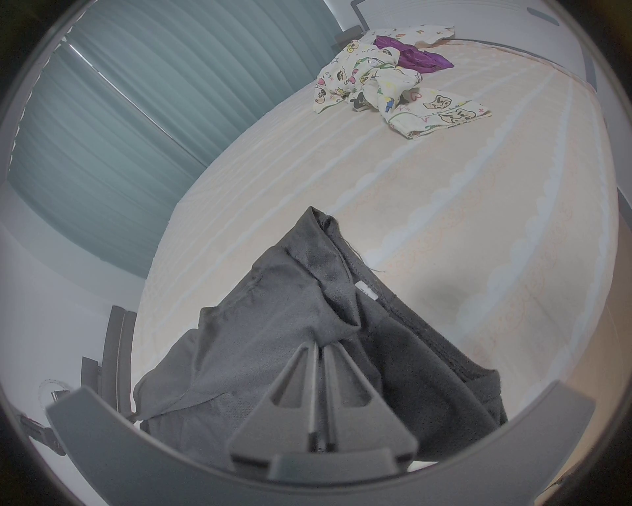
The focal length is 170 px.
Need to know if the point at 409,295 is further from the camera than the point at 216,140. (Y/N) N
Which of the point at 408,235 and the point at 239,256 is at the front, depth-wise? point at 408,235
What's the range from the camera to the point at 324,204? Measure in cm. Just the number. 18.8
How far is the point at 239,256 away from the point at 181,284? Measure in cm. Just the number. 20.3
